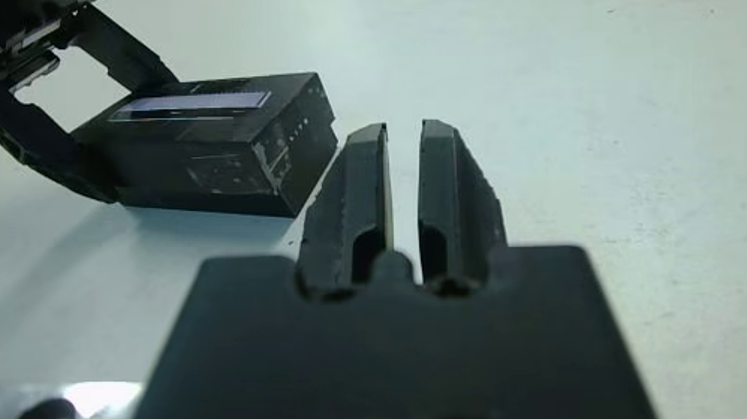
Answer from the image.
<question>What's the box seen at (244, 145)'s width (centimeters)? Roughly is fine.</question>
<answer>6</answer>
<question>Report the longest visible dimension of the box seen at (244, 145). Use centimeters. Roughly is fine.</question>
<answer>10</answer>
